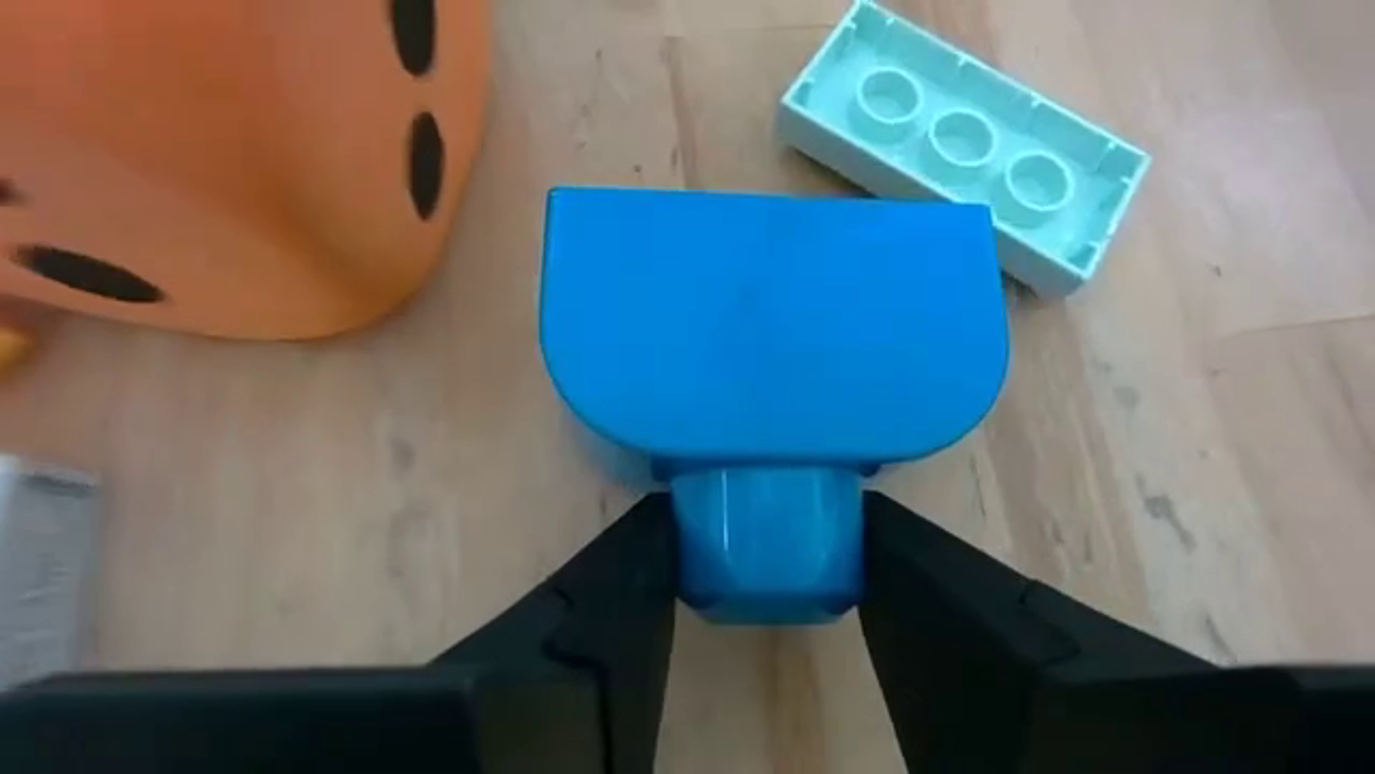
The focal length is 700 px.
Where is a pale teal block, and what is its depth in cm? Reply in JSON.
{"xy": [899, 110], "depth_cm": 13.1}
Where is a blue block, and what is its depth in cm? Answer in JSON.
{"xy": [776, 325], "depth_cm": 8.7}
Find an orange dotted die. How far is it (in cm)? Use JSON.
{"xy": [241, 136], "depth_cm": 7.1}
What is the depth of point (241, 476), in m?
0.115
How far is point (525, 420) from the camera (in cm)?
12.0
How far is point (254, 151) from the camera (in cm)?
7.2
